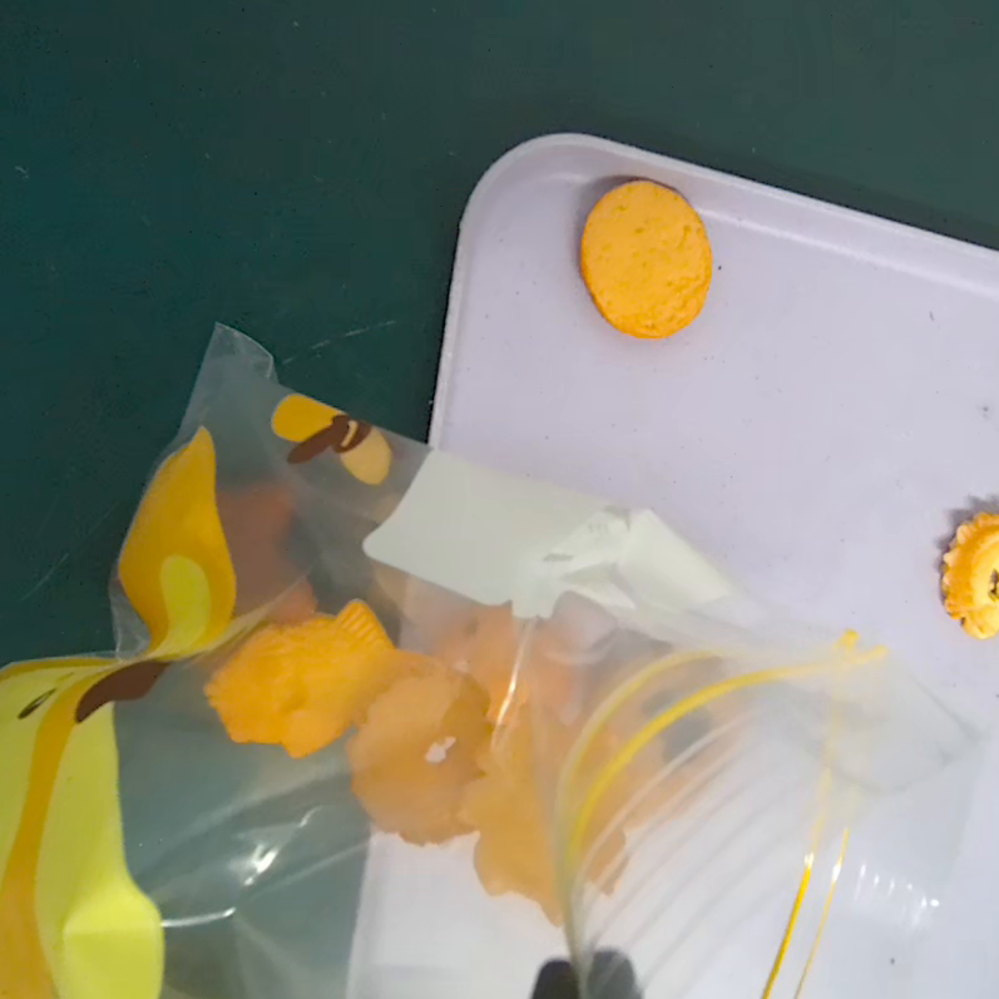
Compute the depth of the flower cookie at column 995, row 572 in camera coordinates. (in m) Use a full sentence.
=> The flower cookie at column 995, row 572 is at a depth of 0.286m.
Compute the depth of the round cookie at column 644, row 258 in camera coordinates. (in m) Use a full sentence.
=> The round cookie at column 644, row 258 is at a depth of 0.252m.
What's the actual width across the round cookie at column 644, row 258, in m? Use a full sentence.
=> The real-world width of the round cookie at column 644, row 258 is close to 0.041m.
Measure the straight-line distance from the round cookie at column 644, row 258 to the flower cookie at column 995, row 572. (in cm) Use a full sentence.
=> From the round cookie at column 644, row 258 to the flower cookie at column 995, row 572 it is 15.4cm.
